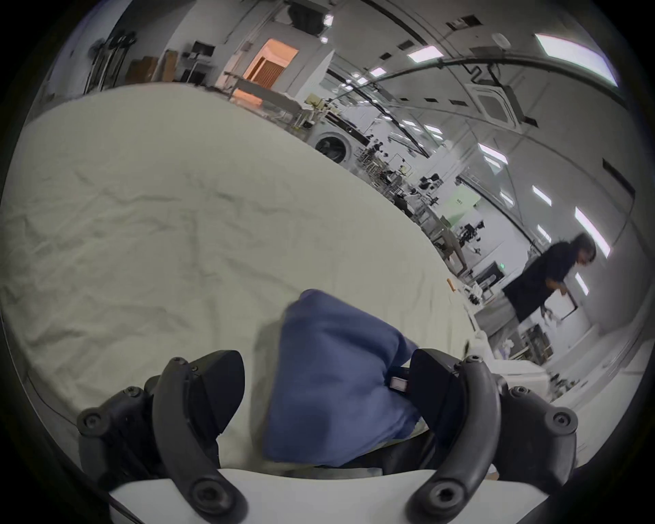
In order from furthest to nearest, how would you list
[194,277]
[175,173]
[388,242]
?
[388,242], [175,173], [194,277]

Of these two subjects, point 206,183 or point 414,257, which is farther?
point 414,257

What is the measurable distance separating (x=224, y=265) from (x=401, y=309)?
0.335 metres

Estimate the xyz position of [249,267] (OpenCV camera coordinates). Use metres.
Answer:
(-0.090, 0.007, 0.209)

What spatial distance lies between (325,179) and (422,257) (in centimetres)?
51.8

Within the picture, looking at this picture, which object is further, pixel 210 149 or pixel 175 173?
pixel 210 149

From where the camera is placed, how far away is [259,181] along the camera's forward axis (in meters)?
0.344

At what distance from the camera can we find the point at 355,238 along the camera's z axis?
45.0cm

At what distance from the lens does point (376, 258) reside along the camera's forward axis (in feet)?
1.483

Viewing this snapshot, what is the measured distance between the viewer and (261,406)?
0.410 ft

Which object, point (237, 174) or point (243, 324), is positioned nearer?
point (243, 324)

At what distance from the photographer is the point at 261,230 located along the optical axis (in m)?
0.261

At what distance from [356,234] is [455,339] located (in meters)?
0.440

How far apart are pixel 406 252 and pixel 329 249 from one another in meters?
0.414

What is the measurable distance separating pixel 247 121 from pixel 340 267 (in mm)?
719

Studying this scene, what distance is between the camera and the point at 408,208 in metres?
4.873

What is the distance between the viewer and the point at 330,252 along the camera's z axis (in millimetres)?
341

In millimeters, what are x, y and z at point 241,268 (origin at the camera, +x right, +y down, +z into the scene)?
(-96, 7, 202)

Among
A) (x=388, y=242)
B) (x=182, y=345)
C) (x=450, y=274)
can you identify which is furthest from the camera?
(x=450, y=274)

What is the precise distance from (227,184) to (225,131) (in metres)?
0.300

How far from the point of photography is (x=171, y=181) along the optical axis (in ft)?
0.653

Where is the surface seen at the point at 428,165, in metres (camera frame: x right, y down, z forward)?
(3.878, -3.717, 6.217)

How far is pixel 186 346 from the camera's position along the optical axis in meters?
0.117
